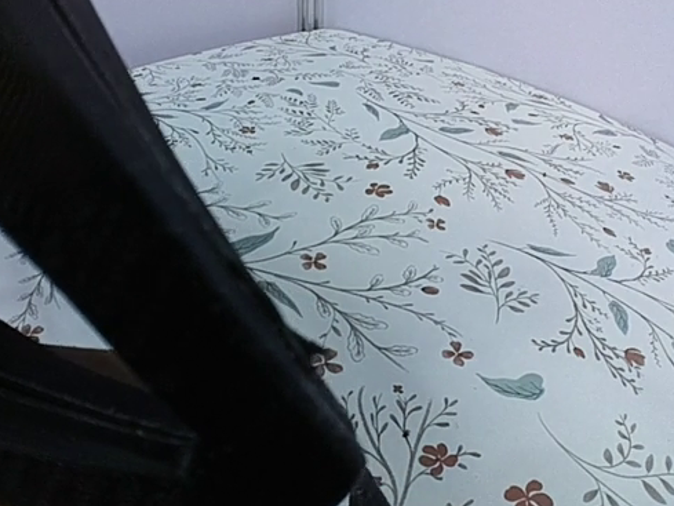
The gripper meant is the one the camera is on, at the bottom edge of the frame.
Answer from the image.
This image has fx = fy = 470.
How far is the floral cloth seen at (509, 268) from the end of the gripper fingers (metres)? 0.173 m
